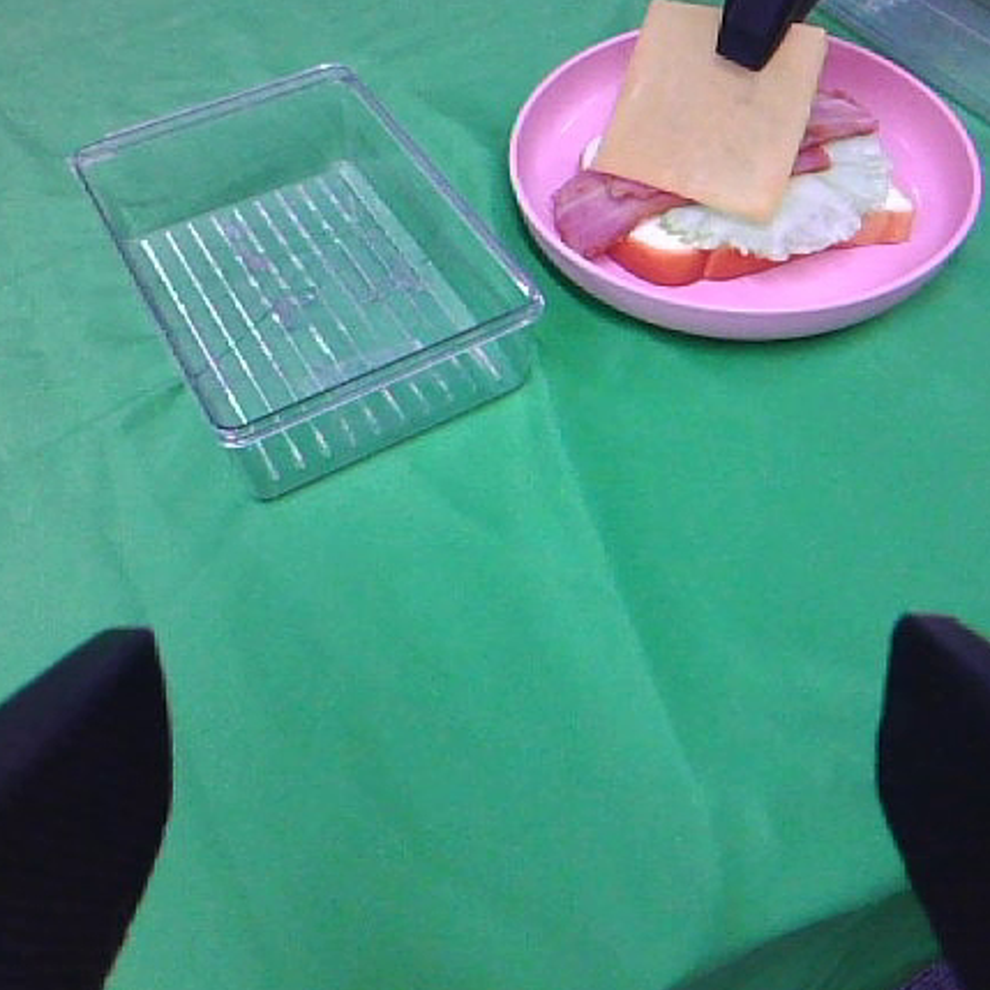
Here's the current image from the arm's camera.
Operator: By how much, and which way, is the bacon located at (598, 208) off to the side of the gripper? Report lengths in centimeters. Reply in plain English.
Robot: 4.2 cm to the right to line up with the bacon located at (598, 208).
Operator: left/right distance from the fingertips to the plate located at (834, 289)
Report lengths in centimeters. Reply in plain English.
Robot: Looks like 14.3 cm to the right.
